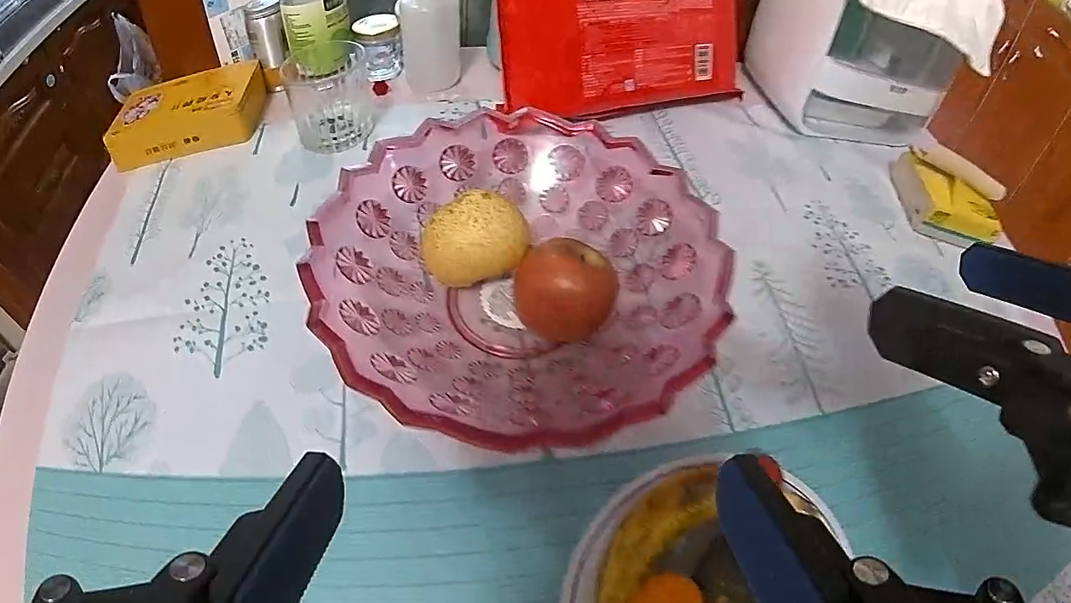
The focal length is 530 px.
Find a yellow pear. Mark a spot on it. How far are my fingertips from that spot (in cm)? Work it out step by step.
Where the fingertips would meet: pixel (522, 456), depth: about 13.1 cm
Yellow pear: pixel (473, 238), depth: about 32.8 cm
Ahead = object depth - fingertip depth = 32.8 - 13.1 = 19.7 cm
Right of the fingertips: about -3.1 cm
Down from the fingertips: about -8.6 cm
Distance = sqrt(ahead^2 + right^2 + down^2) = sqrt(19.7^2 + (-3.1)^2 + (-8.6)^2) = 21.7 cm
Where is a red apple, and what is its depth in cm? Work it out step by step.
Pixel: (564, 289)
Edges: (519, 264), (608, 318)
Apparent size = sqrt((608 - 519)^2 + (318 - 264)^2) = 104 px
Real size: about 6.6 cm
Depth = focal length * real size / apparent size = 530 * 6.6 / 104 = 33.6 cm
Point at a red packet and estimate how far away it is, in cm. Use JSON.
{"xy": [615, 40], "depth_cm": 44.0}
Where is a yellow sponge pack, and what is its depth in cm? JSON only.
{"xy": [947, 194], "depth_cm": 43.0}
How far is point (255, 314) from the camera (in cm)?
35.8
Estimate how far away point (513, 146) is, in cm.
40.3
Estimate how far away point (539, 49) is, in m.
0.426
